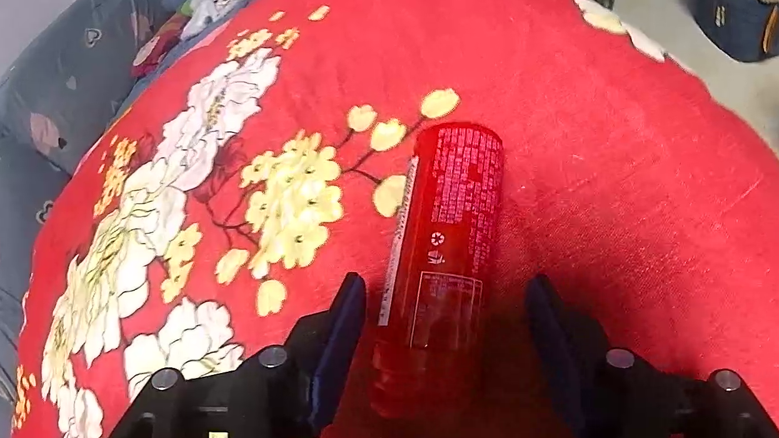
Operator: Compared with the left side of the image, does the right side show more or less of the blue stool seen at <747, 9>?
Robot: more
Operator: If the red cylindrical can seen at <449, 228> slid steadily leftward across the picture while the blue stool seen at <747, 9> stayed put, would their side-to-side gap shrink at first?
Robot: no
